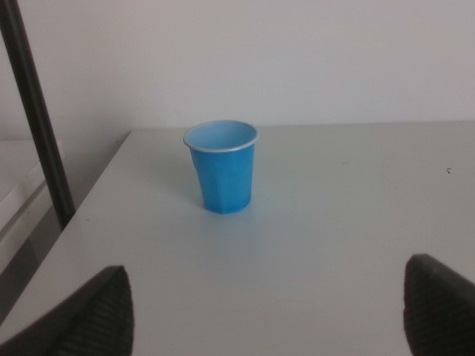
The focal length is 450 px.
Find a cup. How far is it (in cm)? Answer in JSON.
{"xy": [223, 164], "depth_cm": 40.8}
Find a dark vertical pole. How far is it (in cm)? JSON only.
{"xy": [35, 109], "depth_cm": 40.8}
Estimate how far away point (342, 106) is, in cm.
62.3
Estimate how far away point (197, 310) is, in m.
0.33
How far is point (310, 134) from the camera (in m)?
0.61
